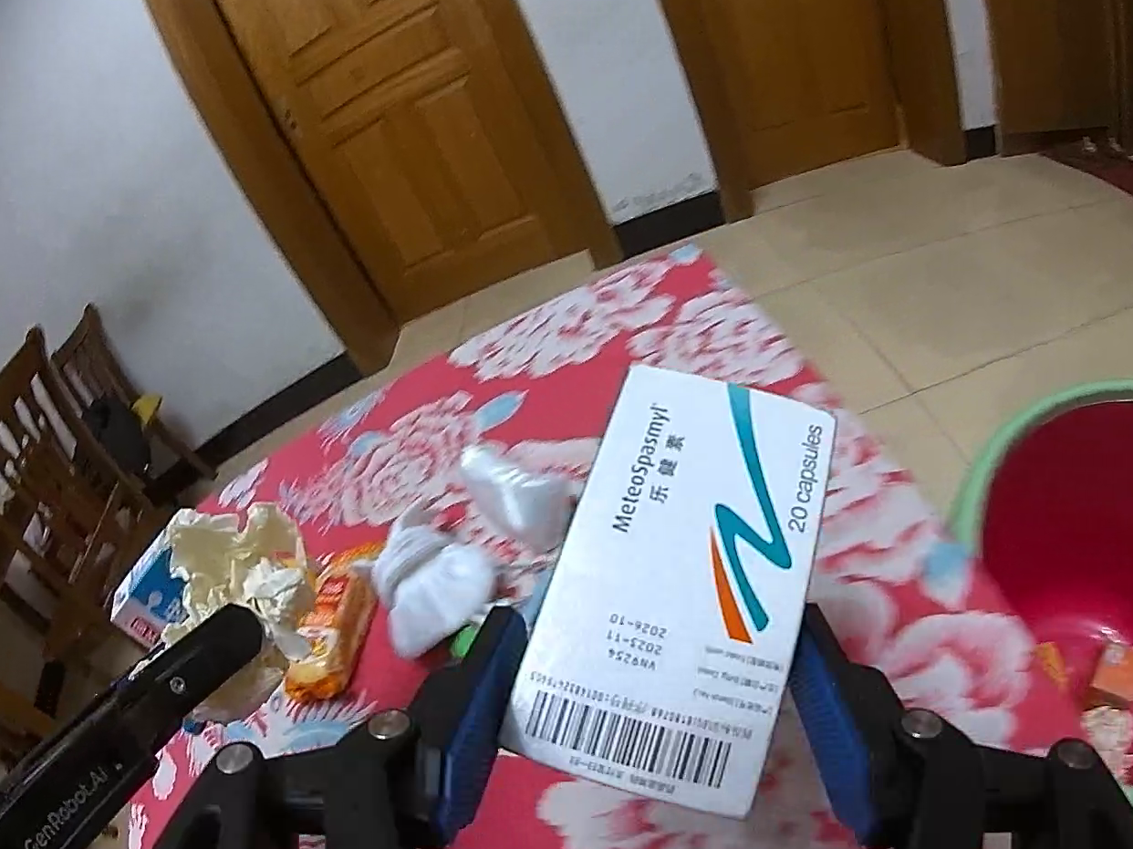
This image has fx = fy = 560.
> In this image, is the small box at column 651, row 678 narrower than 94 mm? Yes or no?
Yes.
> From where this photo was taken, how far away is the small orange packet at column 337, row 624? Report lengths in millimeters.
The depth is 251 mm.
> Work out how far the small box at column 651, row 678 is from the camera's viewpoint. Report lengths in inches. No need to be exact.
About 4 in from the camera.
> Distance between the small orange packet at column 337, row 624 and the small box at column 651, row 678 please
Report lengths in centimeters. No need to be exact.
Around 23 cm.
